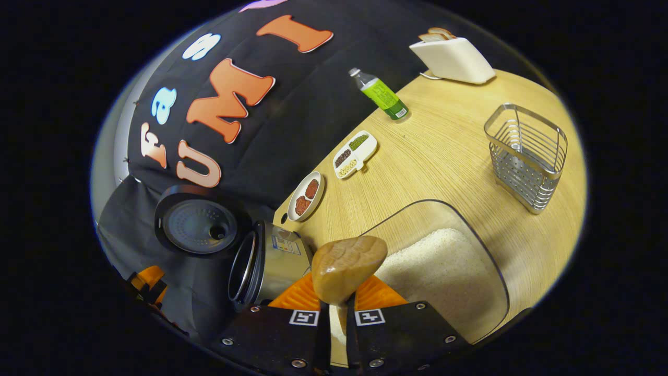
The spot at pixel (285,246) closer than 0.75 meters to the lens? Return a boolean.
true
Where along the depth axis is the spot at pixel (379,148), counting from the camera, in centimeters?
43.0 centimeters
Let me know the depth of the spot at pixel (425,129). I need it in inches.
12.6 inches
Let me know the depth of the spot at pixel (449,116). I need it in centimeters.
27.3 centimeters
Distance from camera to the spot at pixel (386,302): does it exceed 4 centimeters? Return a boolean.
true
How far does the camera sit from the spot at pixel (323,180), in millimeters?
560 millimeters
